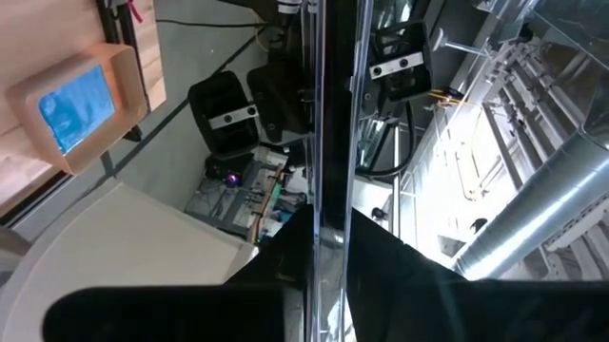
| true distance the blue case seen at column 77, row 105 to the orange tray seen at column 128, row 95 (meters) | 0.16 |
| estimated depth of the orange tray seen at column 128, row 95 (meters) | 0.76 |
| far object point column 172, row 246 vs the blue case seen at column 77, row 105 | blue case seen at column 77, row 105 |
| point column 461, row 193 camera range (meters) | 3.78 |
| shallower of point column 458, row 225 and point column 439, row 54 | point column 458, row 225 |
